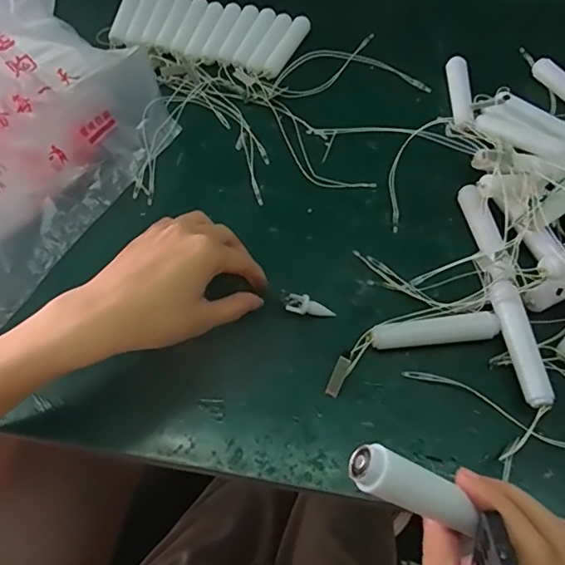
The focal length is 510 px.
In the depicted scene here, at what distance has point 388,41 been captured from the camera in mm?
549

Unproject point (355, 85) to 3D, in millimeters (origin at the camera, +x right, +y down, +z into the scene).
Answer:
(72, -196, 513)

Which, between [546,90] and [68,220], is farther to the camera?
[546,90]

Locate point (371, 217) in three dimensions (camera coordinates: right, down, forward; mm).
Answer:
(75, -55, 431)

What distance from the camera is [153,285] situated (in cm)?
30.1

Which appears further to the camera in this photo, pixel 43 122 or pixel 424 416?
pixel 43 122

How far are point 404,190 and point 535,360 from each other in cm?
17.7

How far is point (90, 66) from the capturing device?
0.411 m

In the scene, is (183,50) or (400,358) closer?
(400,358)

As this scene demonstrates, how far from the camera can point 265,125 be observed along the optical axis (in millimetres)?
491

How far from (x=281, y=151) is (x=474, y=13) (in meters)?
0.299

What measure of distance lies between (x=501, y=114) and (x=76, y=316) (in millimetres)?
394

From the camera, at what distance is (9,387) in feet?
0.926

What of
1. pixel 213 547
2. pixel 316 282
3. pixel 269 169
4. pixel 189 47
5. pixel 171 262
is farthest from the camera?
pixel 213 547

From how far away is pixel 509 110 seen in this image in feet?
1.502

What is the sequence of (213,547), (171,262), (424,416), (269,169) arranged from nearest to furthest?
(171,262) → (424,416) → (269,169) → (213,547)

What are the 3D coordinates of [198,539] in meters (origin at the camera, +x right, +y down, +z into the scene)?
(-0.099, 0.301, 0.602)

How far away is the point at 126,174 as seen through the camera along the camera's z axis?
0.455 metres

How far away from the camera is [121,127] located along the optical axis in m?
0.448

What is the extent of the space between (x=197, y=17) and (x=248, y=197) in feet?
0.828

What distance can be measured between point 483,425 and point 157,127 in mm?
370

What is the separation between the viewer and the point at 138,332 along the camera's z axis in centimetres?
30.0

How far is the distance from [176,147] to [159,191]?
57 mm
